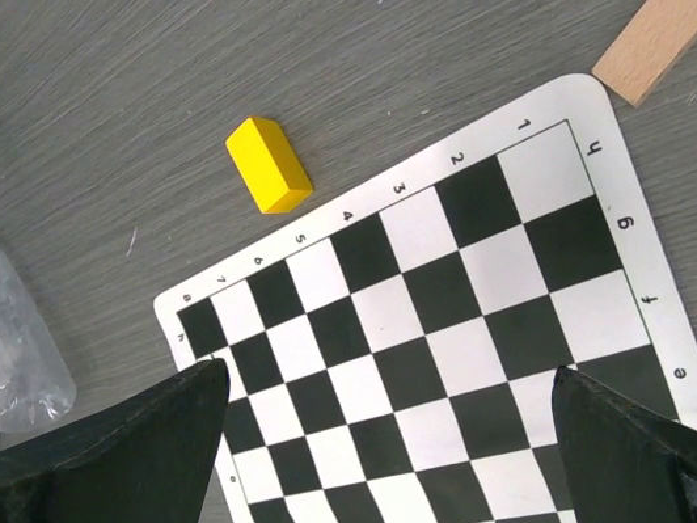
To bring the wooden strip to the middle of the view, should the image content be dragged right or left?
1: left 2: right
1
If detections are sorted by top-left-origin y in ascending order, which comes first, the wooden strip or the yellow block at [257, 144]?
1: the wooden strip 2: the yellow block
1
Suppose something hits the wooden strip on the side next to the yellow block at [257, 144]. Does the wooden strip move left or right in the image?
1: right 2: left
1
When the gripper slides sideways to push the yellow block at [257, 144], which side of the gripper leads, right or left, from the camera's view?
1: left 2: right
1
